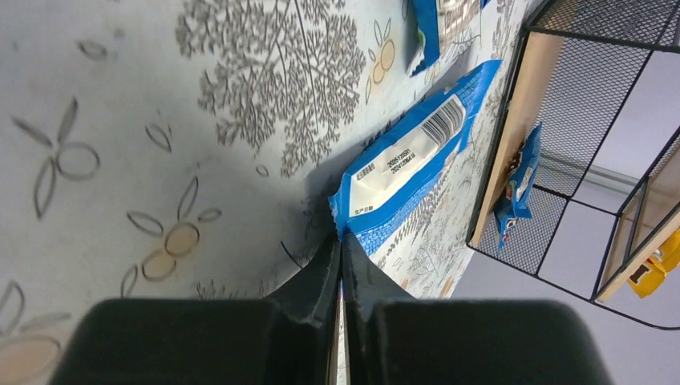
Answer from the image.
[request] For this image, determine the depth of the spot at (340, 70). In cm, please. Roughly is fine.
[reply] 11
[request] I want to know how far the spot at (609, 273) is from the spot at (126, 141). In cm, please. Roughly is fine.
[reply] 49
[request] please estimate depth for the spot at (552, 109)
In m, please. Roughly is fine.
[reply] 0.61
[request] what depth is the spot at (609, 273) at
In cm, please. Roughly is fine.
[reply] 40
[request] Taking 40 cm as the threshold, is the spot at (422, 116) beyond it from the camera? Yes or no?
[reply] No.
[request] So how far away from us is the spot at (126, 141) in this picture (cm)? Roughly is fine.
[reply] 7
